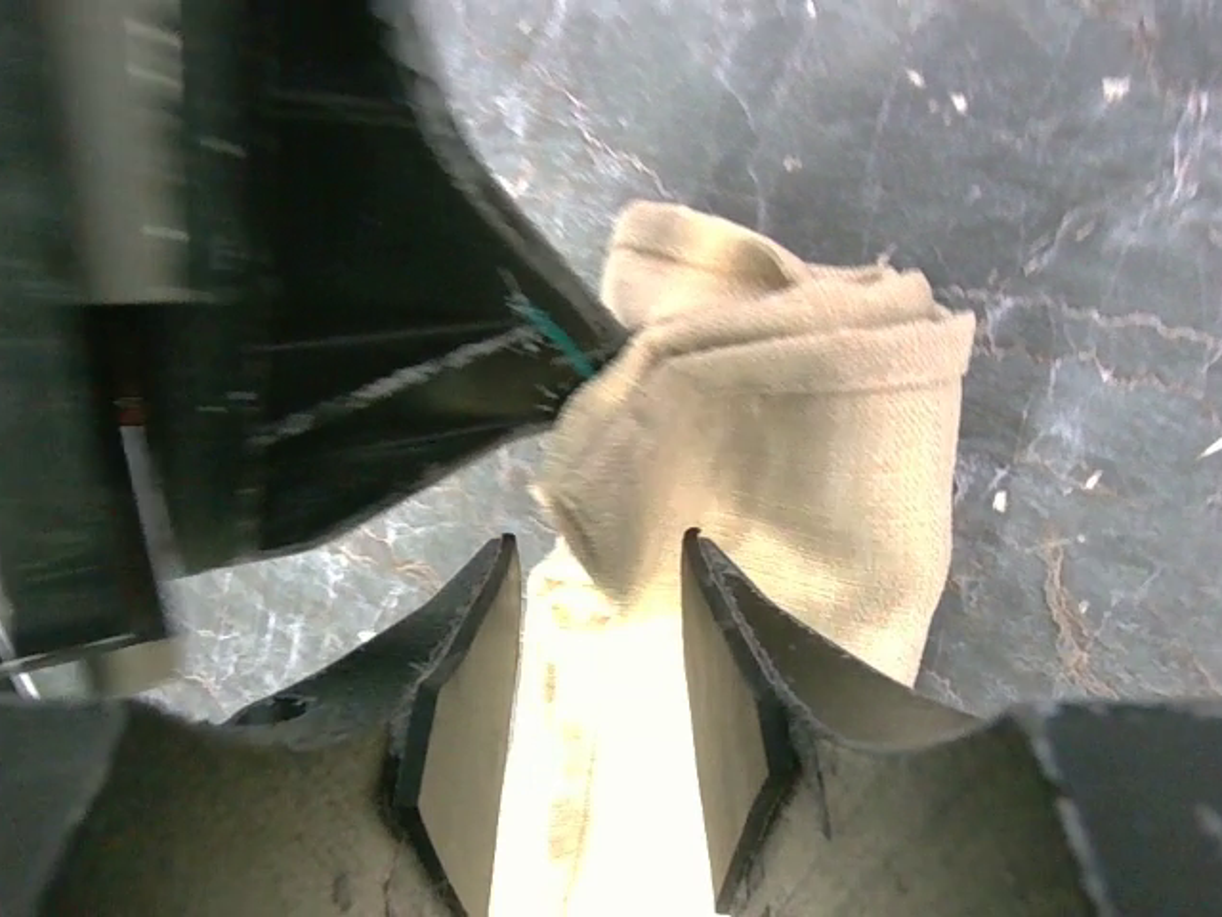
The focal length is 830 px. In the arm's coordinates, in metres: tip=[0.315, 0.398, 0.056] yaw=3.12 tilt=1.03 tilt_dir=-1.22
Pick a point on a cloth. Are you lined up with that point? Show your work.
Cloth: at (762, 428)
Spot straight below the gripper: (616, 552)
Gap right in the picture ~ 0.026 m
Gap up in the picture ~ 0.023 m
Picture right, in the arm's axes = (cos(yaw), sin(yaw)) = (cos(3.12), sin(3.12)) = (-1.000, 0.022)
Picture up, in the arm's axes = (-sin(yaw), cos(yaw)) = (-0.022, -1.000)
Move = gap right * picture right + gap up * picture up = 0.026 * (-1.000, 0.022) + 0.023 * (-0.022, -1.000) = (-0.027, -0.022) m
New position = tip + move = (0.315, 0.398) + (-0.027, -0.022) = (0.288, 0.376) m
Length of the move = sqrt((-0.027)**2 + (-0.022)**2) = 0.035 m
Lined up (within 0.02 m)? 0.035 >= 0.02, so no
